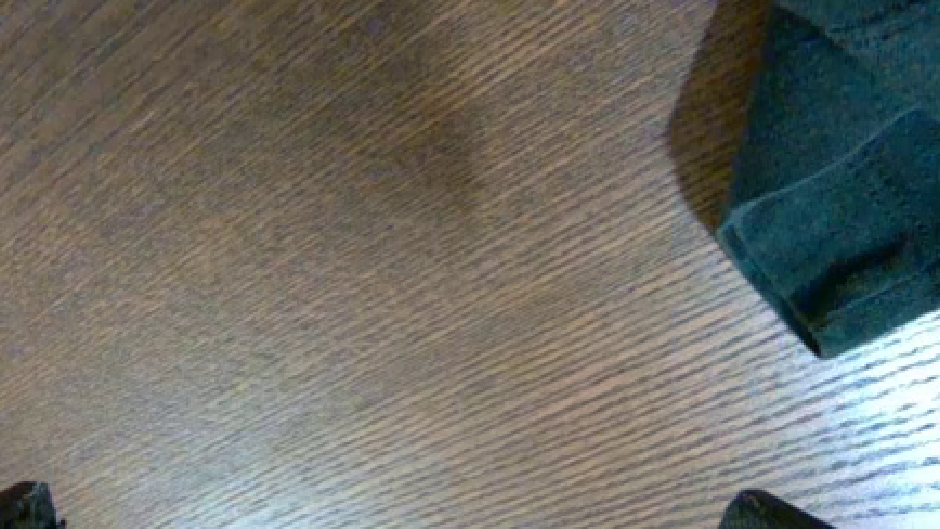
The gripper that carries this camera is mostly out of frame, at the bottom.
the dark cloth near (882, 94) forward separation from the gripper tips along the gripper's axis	4 centimeters
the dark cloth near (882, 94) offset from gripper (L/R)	right: 8 centimeters
